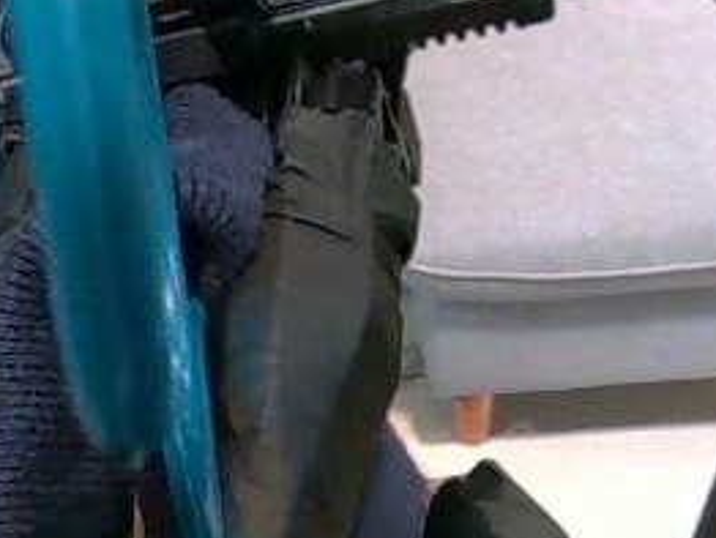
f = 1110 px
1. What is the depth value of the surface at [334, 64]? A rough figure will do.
It's 0.15 m away.
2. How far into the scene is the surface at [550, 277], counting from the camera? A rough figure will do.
Roughly 0.83 m from the viewpoint.
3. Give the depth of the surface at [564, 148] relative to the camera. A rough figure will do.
It's about 0.86 m away.
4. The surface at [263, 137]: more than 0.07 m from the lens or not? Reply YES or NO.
YES
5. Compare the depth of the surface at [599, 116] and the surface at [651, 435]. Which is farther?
The surface at [651, 435].
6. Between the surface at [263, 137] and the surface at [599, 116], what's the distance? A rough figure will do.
Looks like 0.77 m.
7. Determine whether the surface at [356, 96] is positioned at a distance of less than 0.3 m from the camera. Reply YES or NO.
YES
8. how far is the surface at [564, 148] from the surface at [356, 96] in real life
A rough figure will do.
Somewhere around 0.73 m.
